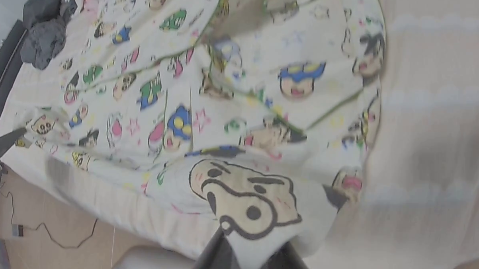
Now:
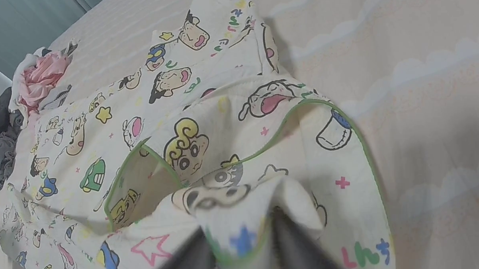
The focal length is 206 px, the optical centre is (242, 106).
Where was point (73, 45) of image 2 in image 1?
out of view
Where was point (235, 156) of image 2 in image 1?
[295, 1]
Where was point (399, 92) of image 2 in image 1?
out of view
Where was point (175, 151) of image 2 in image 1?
out of view
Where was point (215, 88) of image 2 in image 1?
out of view
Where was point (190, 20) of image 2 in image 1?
out of view
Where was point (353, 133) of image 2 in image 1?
out of view
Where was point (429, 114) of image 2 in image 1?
out of view
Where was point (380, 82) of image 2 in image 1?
out of view
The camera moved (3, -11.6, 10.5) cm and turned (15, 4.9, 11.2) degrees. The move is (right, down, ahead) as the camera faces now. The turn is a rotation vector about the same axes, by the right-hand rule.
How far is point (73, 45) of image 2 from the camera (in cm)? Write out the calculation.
Same point in image 1: out of view, so can't triangulate
Depth ≈ 64.1 cm
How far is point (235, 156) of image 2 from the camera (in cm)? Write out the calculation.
Same point in image 1: (295, 1)
Lens distortion: too large to triangulate
Depth ≈ 17.0 cm
